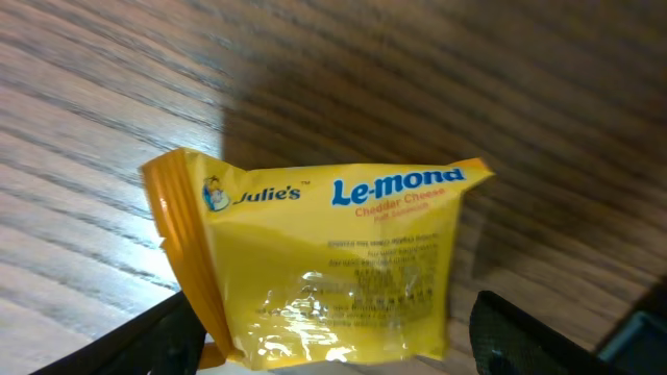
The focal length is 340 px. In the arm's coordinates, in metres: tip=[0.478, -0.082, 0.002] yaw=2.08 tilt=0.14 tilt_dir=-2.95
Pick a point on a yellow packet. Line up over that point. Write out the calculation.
Yellow packet: at (309, 248)
Where the gripper would land: (332, 307)
Error right in the picture ≈ -0.006 m
Error up in the picture ≈ 0.025 m
Picture right, in the arm's axes = (cos(yaw), sin(yaw)) = (cos(2.08), sin(2.08)) = (-0.487, 0.873)
Picture up, in the arm's axes = (-sin(yaw), cos(yaw)) = (-0.873, -0.487)
Move = error right × picture right + error up × picture up = -0.006 × (-0.487, 0.873) + 0.025 × (-0.873, -0.487) = (-0.019, -0.017) m
Target = tip + move = (0.478, -0.082) + (-0.019, -0.017) = (0.459, -0.099) m
Length of the move = √((-0.019)² + (-0.017)²) = 0.025 m
Lined up before moving (within 0.02 m)? 0.025 ≥ 0.02, so no
